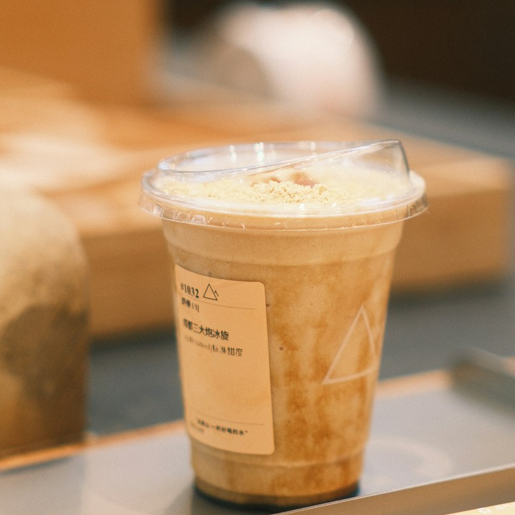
How far do you reckon the iced beverage seen at (280, 308) is from the white paper label seen at (225, 362) (inches)? Number only.
1.2
What's the camera's distance to the white paper label (inches)? Number only.
24.0
Taking depth into account, what's the distance between the spot at pixel (392, 211) and the clear plastic dome lid seen at (286, 186) (inches)? Number only.
1.5
Estimate the camera's range to the spot at pixel (180, 200). I need it in inches. Number only.
23.7
